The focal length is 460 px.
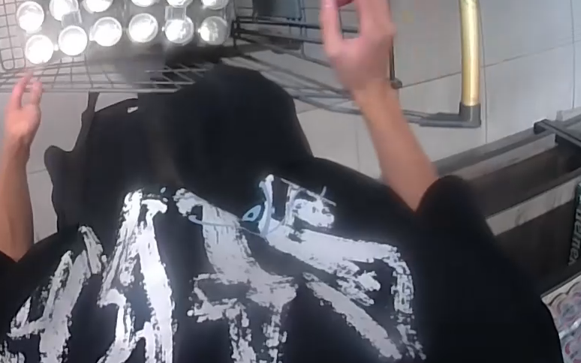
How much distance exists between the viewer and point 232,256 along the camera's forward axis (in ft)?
1.07

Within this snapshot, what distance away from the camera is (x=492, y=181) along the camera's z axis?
5.046 ft

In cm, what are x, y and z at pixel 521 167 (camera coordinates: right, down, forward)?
(88.4, -2.1, 157.9)

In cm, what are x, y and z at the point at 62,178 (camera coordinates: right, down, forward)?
(-28.8, 0.0, 53.6)

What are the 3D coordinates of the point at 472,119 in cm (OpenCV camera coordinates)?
(25.4, -7.3, 59.2)

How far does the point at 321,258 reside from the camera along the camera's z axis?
35.0 cm

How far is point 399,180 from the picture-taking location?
0.49 meters

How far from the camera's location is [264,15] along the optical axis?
2.521 feet

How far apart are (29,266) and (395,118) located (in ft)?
1.32

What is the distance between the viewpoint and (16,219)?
1.485 feet

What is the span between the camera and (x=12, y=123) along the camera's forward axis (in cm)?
57.7

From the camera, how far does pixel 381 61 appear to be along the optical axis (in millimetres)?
501

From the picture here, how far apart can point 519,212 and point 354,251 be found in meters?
1.20

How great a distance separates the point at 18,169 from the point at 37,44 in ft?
1.02

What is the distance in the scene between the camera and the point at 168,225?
0.34 m
